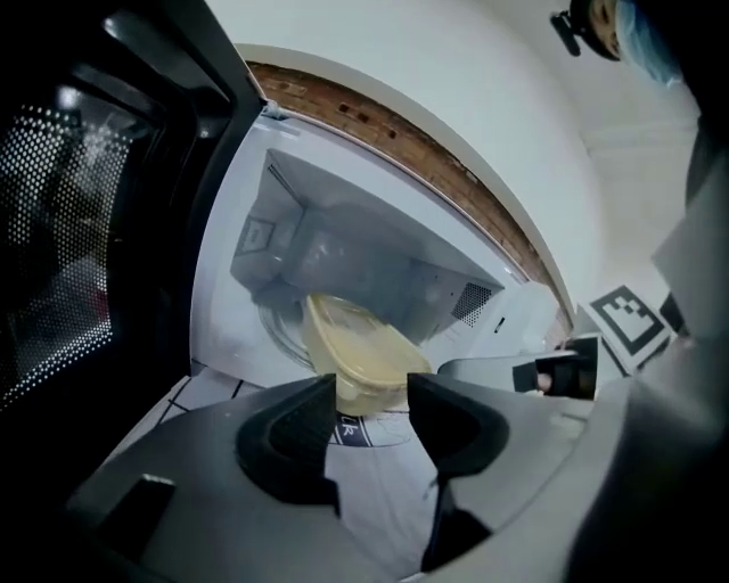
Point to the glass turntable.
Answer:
(271, 331)

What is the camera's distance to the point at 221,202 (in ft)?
0.29

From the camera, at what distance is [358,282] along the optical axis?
0.41 meters

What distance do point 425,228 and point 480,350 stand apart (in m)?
0.18

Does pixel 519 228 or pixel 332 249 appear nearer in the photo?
pixel 332 249

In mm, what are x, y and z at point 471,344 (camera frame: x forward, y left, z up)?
(198, -136, -69)

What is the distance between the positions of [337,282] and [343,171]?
306 millimetres

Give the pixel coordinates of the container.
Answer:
[359,347]

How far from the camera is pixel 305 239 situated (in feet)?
1.18

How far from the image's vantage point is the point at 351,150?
0.343 ft

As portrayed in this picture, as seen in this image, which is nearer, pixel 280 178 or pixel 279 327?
pixel 280 178

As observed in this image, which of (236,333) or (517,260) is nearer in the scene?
(236,333)

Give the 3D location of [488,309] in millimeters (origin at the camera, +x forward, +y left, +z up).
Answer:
(191, -154, -23)

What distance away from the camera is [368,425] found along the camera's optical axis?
180 millimetres

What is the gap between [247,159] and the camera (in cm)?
8.8

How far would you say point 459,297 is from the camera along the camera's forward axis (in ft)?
0.79

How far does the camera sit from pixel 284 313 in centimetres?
23.2

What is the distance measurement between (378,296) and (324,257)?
164 millimetres

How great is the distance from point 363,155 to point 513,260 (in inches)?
7.49
